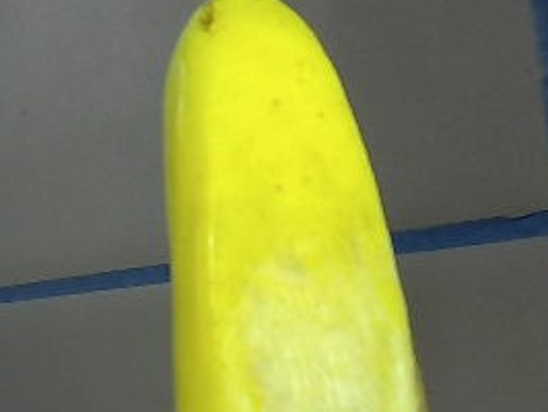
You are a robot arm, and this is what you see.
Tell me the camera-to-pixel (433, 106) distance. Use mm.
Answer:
409 mm
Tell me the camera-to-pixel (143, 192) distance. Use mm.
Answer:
504 mm
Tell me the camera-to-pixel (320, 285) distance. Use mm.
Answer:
129 mm
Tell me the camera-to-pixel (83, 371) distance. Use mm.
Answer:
511 mm
